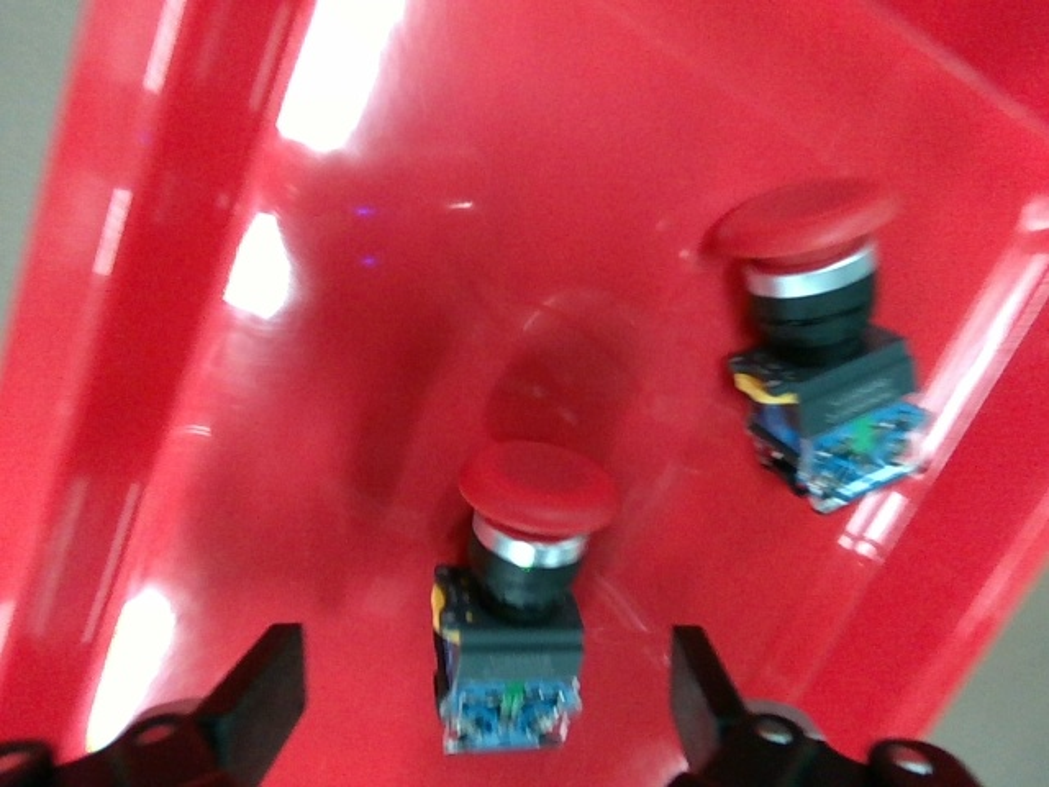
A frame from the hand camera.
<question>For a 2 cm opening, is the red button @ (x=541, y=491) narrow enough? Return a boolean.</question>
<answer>False</answer>
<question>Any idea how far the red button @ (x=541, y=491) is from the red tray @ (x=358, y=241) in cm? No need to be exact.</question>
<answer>7</answer>
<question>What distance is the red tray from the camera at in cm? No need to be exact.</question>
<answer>15</answer>
